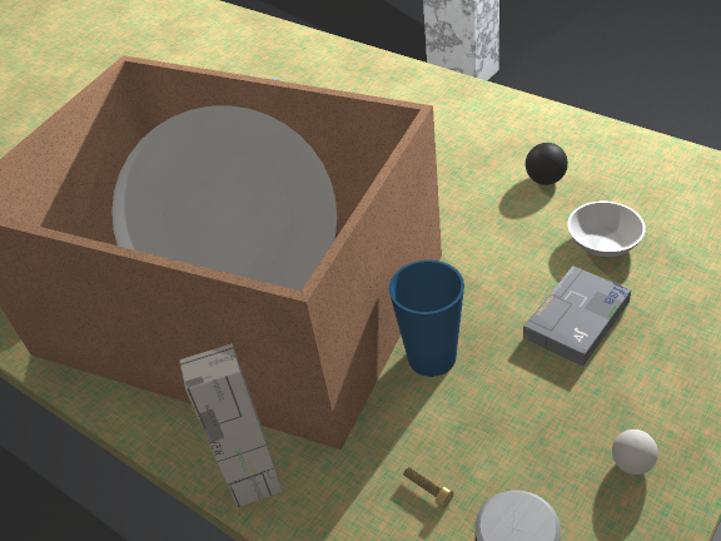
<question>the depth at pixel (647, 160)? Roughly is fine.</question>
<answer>110 cm.</answer>
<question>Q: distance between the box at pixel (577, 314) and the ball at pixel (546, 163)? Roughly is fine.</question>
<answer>25 cm.</answer>
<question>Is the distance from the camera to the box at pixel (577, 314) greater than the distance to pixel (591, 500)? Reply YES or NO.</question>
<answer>YES.</answer>
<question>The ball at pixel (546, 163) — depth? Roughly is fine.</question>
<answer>105 cm.</answer>
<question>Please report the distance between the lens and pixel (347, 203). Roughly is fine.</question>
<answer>100 cm.</answer>
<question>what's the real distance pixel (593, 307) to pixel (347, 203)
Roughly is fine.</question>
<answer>32 cm.</answer>
